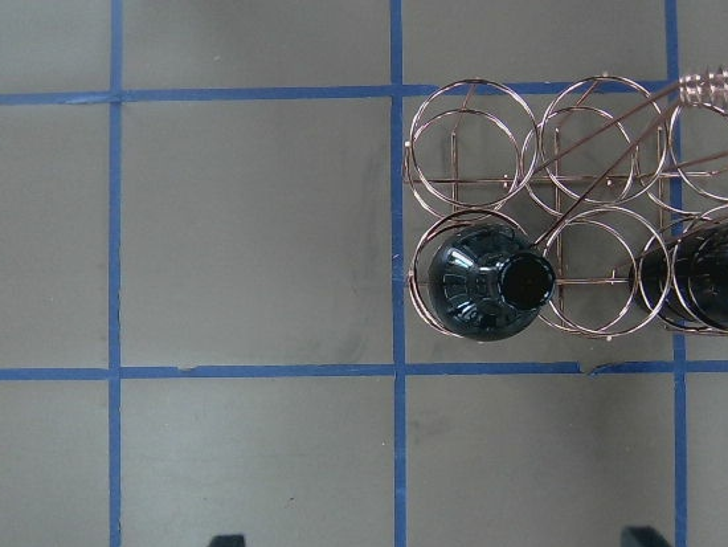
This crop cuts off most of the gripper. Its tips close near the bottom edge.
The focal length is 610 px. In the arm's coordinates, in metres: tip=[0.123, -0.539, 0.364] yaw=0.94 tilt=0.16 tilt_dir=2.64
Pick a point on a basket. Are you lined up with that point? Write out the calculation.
Basket: at (553, 184)
Where the gripper would land: (409, 412)
Offset right in the picture ≈ 0.126 m
Offset up in the picture ≈ 0.192 m
Picture right, in the arm's axes = (cos(yaw), sin(yaw)) = (cos(0.94), sin(0.94)) = (0.590, 0.808)
Picture up, in the arm's axes = (-sin(yaw), cos(yaw)) = (-0.808, 0.590)
Move = offset right * picture right + offset up * picture up = 0.126 * (0.590, 0.808) + 0.192 * (-0.808, 0.590) = (-0.081, 0.215) m
Target = tip + move = (0.123, -0.539) + (-0.081, 0.215) = (0.042, -0.324) m
Distance to move = sqrt((-0.081)^2 + 0.215^2) = 0.230 m
Lined up (within 0.02 m)? 0.230 >= 0.02, so no
